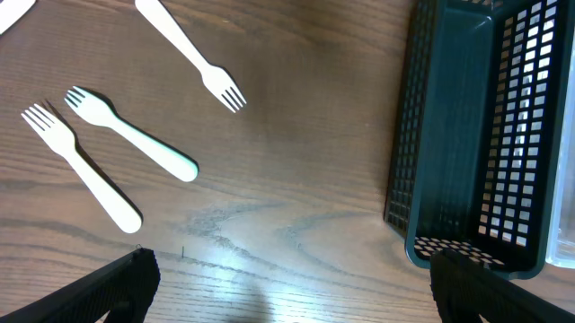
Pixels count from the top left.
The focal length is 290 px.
As a diptych made by cutting this image in two, which panel omits the part of the black basket at (488, 56), right or left? Answer: Left.
If a pan meant to centre the black basket at (488, 56) went the right way but far too far, which edge of the view would the black basket at (488, 56) drift toward, left or right? Answer: Left.
